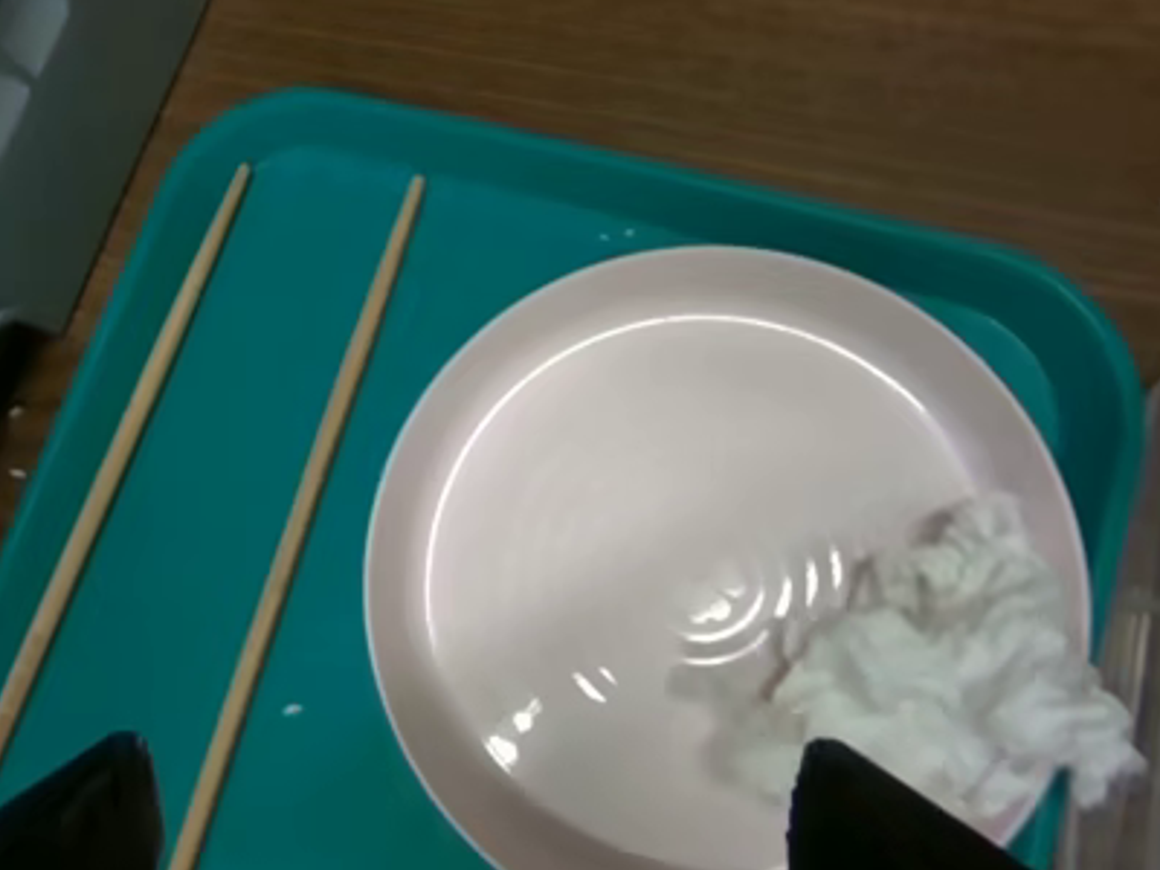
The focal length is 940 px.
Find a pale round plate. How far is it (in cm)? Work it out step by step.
Location: (714, 416)
Edge pixels: (465, 836), (928, 316)
Apparent span = √((928 − 465)² + (836 − 316)²) = 696 px
Real span ≈ 18.5 cm
Distance = focal length × real span ÷ apparent span = 940 × 18.5 ÷ 696 = 25.0 cm
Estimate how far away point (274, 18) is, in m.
0.346
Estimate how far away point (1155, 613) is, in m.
0.237
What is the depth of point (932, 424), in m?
0.253
